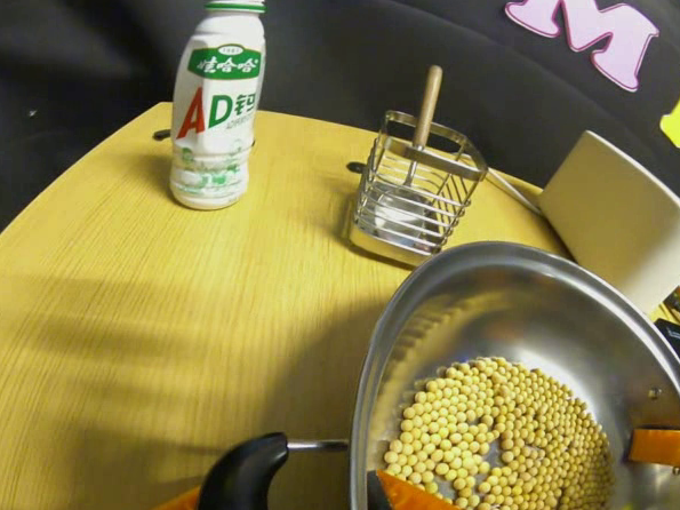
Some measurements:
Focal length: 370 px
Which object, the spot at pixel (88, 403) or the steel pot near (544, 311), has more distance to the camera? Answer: the steel pot near (544, 311)
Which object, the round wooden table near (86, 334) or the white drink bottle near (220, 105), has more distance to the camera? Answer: the white drink bottle
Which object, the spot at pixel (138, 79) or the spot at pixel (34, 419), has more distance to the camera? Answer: the spot at pixel (138, 79)
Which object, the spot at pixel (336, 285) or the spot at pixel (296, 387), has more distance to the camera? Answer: the spot at pixel (336, 285)
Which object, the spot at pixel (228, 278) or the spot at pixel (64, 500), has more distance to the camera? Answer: the spot at pixel (228, 278)
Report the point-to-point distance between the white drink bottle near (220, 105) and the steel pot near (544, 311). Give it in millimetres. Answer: 266 mm
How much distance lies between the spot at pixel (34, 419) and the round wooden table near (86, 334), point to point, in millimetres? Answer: 61 mm
